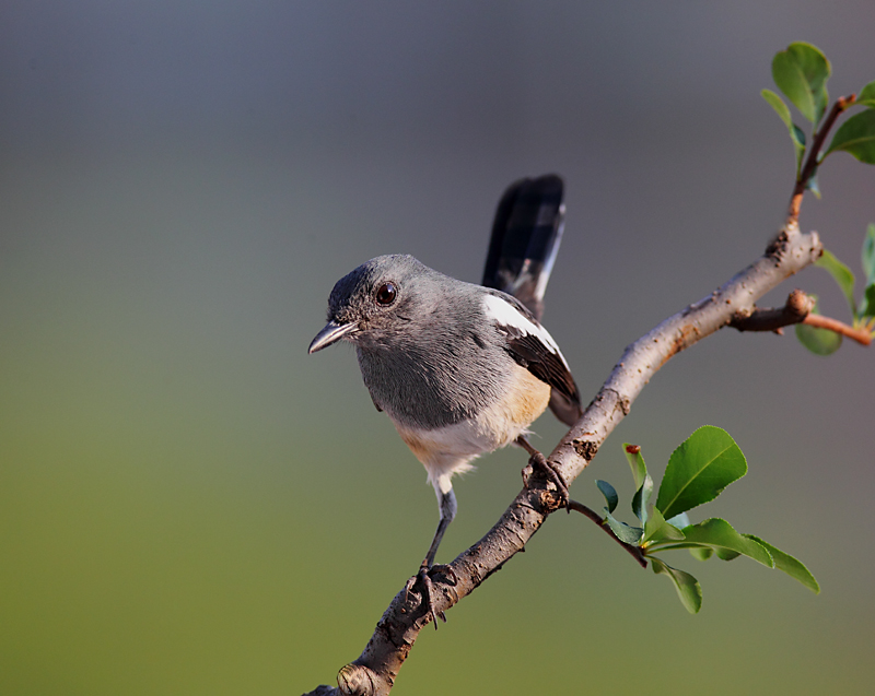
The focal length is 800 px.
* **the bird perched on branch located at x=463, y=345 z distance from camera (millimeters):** 279
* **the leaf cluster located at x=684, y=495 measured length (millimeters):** 73
